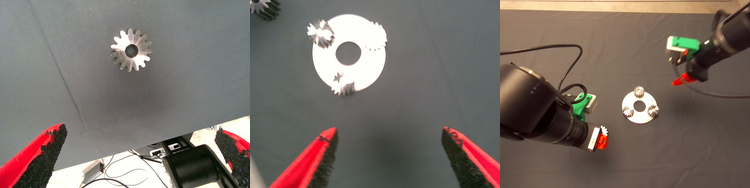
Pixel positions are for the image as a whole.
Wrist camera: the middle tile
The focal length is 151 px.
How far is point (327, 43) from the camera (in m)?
0.27
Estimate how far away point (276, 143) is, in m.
0.30
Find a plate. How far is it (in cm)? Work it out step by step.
Location: (367, 66)
Edges: (312, 54), (385, 54)
Size in pixels = 385 - 312 = 73 px
Real size ~ 13.9 cm
Depth = focal length * real size / size in pixels = 151 * 13.9 / 73 = 28.8 cm
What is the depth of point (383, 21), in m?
0.28
